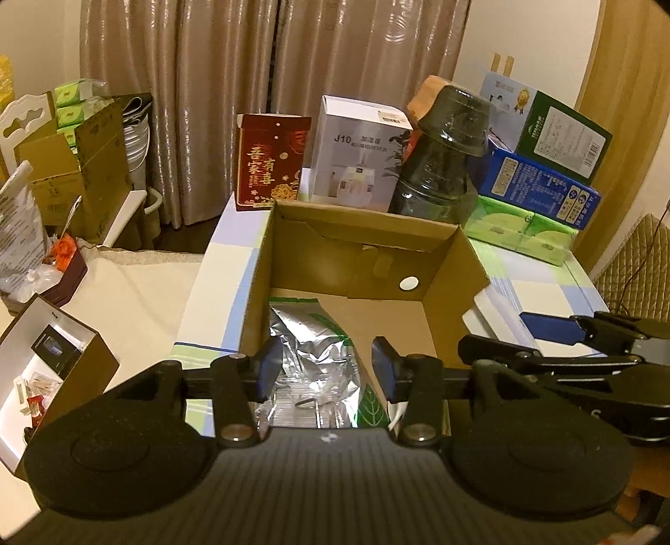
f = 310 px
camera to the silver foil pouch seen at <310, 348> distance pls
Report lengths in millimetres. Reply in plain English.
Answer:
The silver foil pouch seen at <310, 348> has a depth from the camera of 292 mm.
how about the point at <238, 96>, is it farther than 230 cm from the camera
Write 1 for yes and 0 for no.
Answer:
0
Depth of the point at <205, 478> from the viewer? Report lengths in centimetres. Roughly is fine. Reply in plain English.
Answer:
The point at <205, 478> has a depth from the camera of 4 cm.
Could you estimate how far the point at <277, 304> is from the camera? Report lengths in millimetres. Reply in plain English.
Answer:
The depth of the point at <277, 304> is 316 mm.
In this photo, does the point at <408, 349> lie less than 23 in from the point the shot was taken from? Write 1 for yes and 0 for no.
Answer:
1
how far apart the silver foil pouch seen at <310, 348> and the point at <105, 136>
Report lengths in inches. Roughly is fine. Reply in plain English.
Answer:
A string stretched from the silver foil pouch seen at <310, 348> to the point at <105, 136> would measure 40 in.
